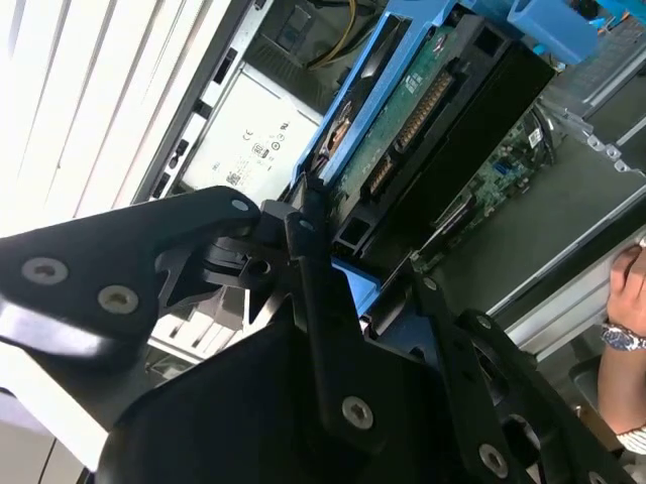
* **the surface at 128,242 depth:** 3.2 inches
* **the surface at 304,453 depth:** 2.4 inches
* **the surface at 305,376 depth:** 2.8 inches
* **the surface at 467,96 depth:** 4.1 inches
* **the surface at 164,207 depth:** 3.7 inches
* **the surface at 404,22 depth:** 5.9 inches
